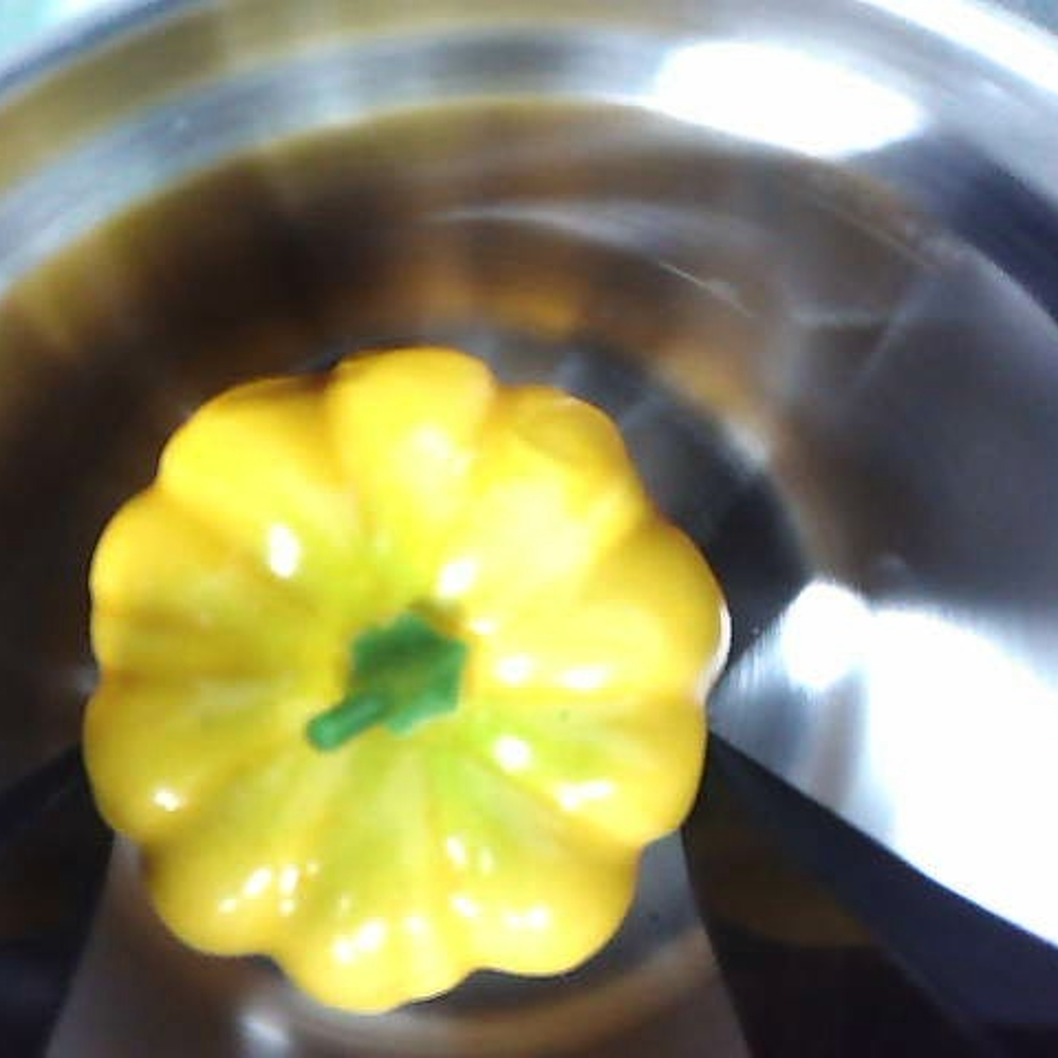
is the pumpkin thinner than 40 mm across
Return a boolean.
false
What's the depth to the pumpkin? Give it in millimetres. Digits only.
103
